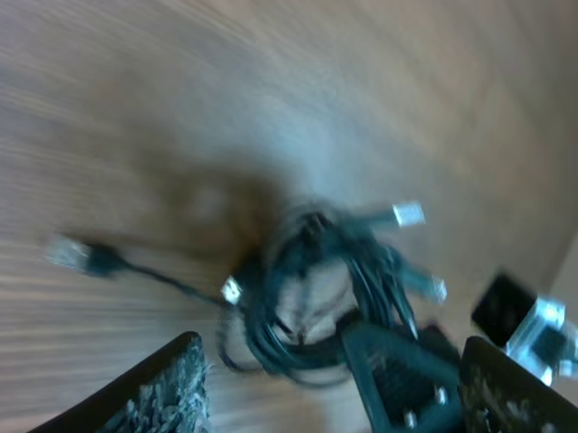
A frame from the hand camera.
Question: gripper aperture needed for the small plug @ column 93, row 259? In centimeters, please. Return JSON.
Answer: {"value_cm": 1.6}

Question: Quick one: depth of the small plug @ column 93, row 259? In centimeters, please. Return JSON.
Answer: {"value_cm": 20.4}

